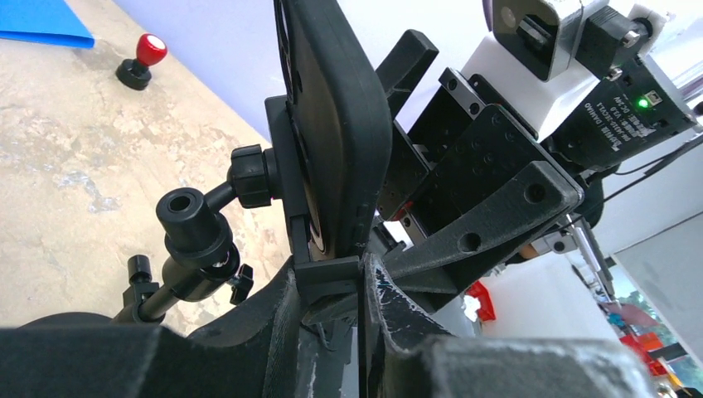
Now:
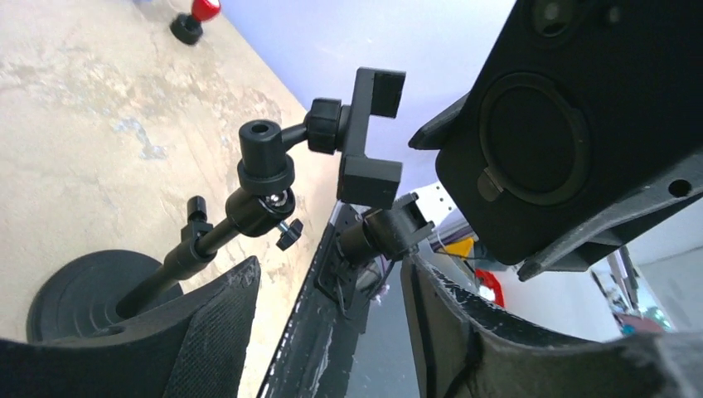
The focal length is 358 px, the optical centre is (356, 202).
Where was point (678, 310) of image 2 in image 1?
[658, 293]
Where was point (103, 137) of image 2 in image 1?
[46, 195]
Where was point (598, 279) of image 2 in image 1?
[578, 271]
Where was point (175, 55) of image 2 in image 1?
[123, 101]
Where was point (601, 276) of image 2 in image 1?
[582, 268]
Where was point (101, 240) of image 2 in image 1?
[48, 306]
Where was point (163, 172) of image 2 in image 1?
[117, 224]
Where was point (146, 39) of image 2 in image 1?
[90, 88]
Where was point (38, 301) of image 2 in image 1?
out of view
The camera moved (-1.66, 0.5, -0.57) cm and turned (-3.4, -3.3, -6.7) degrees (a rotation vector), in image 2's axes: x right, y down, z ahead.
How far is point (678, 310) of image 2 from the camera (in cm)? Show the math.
Same point in image 1: (658, 293)
Lens distortion: small
With the camera's turn undone = (658, 293) rotated by (3.4, 3.3, 6.7) degrees = (677, 312)
Disparity in y = 312 - 310 = 2 px, too small to triangulate
Depth by eye ≈ 252.8 cm
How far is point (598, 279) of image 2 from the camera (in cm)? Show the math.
Same point in image 1: (578, 271)
Lens distortion: small
With the camera's turn undone = (578, 271) rotated by (3.4, 3.3, 6.7) degrees = (596, 279)
Disparity in x = 596 - 598 = -2 px, too small to triangulate
Depth by eye ≈ 273.6 cm
